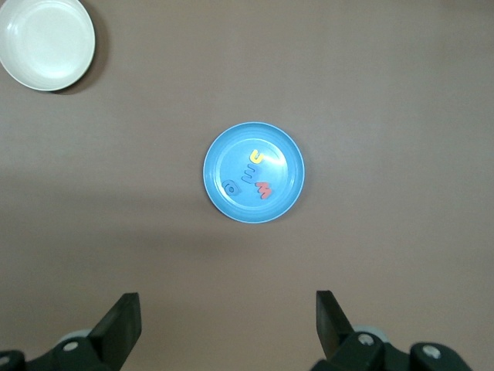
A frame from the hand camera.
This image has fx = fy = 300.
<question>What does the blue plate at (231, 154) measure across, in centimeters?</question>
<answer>20 cm</answer>
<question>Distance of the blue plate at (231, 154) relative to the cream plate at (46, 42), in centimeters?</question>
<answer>43 cm</answer>
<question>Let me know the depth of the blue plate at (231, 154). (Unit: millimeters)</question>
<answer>599 mm</answer>
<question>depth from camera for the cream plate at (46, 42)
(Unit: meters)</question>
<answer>0.59 m</answer>
